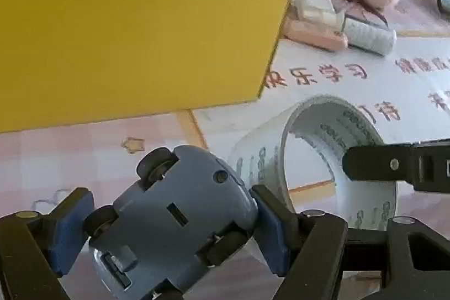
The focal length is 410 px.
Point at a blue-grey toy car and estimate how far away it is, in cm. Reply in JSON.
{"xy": [172, 236], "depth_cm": 12.0}
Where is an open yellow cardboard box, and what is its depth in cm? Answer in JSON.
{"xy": [111, 40], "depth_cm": 26.3}
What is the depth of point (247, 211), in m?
0.119
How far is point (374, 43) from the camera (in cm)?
43.3
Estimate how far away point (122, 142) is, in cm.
29.7
